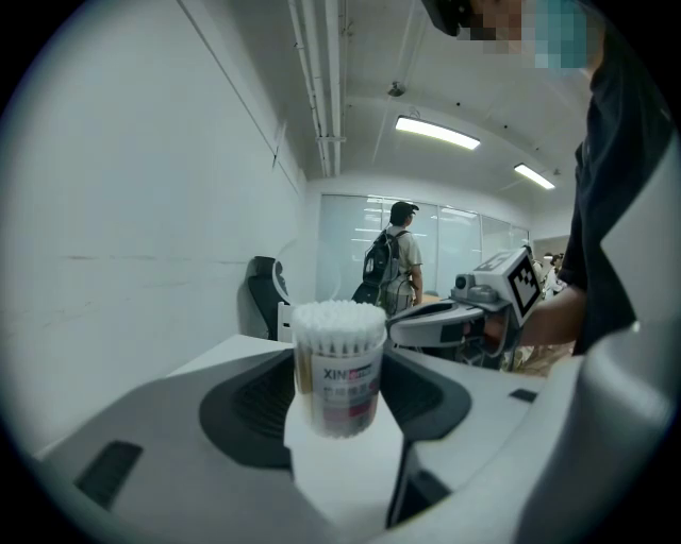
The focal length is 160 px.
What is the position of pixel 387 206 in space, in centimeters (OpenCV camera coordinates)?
(83.9, -111.0, 256.8)

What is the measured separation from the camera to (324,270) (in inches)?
103.29

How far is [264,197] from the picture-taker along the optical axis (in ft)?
4.120

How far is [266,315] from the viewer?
3.477 ft

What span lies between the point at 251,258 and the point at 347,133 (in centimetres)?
278.7

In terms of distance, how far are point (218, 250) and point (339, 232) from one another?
2.017 m

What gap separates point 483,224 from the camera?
2.524 m

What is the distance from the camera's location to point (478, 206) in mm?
2498

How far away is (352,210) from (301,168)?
3.525ft

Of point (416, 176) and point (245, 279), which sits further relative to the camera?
point (416, 176)

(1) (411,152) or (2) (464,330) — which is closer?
(2) (464,330)

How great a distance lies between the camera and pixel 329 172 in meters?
2.447

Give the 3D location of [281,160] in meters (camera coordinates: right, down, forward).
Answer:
(-0.618, -1.194, 1.474)

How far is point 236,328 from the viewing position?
3.194 ft

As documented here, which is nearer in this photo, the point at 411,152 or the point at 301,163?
the point at 301,163

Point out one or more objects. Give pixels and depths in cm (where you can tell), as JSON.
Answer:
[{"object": "dark chair", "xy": [264, 295], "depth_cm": 113.8}, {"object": "backpack", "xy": [391, 261]}, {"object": "glass partition", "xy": [342, 230]}, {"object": "forearm", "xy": [554, 311]}]

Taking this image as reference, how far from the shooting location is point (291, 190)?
6.173 feet

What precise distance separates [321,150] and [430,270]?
2.573m
